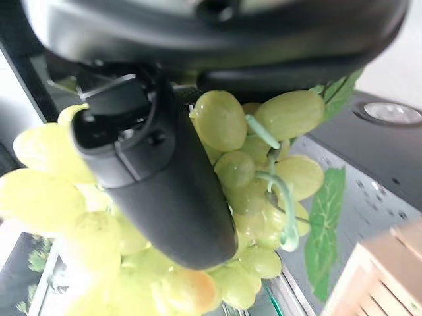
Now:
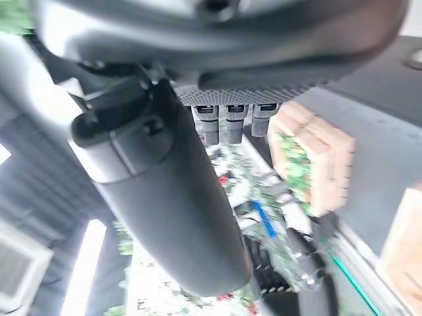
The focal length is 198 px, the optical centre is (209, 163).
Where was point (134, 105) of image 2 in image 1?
on the gripper
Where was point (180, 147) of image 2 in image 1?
on the gripper
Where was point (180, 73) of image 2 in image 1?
on the gripper
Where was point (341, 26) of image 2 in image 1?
on the gripper
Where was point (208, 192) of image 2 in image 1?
on the gripper
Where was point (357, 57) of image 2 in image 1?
on the gripper
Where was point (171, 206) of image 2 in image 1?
moved
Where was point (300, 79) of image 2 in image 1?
on the gripper
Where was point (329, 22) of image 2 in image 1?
on the gripper
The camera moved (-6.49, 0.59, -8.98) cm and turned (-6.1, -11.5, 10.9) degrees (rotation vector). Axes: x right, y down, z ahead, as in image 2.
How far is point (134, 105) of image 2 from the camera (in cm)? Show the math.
In image 1: it moves with the camera, so can't triangulate
Depth by eye ~ 6.3 cm
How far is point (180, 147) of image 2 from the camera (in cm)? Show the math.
In image 1: it moves with the camera, so can't triangulate
Depth by eye ~ 7.1 cm
